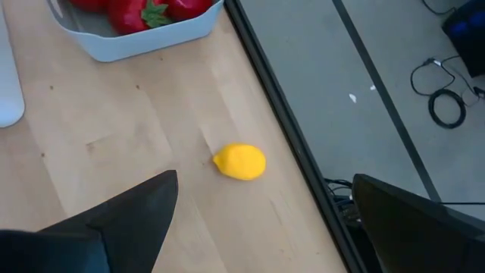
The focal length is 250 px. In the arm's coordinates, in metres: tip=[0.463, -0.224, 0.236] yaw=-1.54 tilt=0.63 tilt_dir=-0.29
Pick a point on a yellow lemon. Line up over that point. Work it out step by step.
Yellow lemon: at (239, 160)
Where the gripper would land: (212, 190)
Error right in the image ≈ 0.028 m
Error up in the image ≈ 0.036 m
Image right, in the arm's axes = (cos(yaw), sin(yaw)) = (cos(-1.54), sin(-1.54)) = (0.031, -1.000)
Image up, in the arm's axes = (-sin(yaw), cos(yaw)) = (1.000, 0.031)
Move = error right × image right + error up × image up = 0.028 × (0.031, -1.000) + 0.036 × (1.000, 0.031) = (0.037, -0.027) m
New position = tip + move = (0.463, -0.224) + (0.037, -0.027) = (0.500, -0.251) m
Length of the move = √(0.037² + (-0.027)²) = 0.046 m
Lined up before the move (within 0.02 m)? 0.046 ≥ 0.02, so no
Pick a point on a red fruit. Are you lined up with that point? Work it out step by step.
Red fruit: at (135, 15)
Where the gripper would land: (212, 190)
Error right in the image ≈ -0.106 m
Error up in the image ≈ 0.200 m
Image right, in the arm's axes = (cos(yaw), sin(yaw)) = (cos(-1.54), sin(-1.54)) = (0.031, -1.000)
Image up, in the arm's axes = (-sin(yaw), cos(yaw)) = (1.000, 0.031)
Move = error right × image right + error up × image up = -0.106 × (0.031, -1.000) + 0.200 × (1.000, 0.031) = (0.197, 0.112) m
New position = tip + move = (0.463, -0.224) + (0.197, 0.112) = (0.660, -0.112) m
Length of the move = √(0.197² + 0.112²) = 0.227 m
Lined up (within 0.02 m)? 0.227 ≥ 0.02, so no
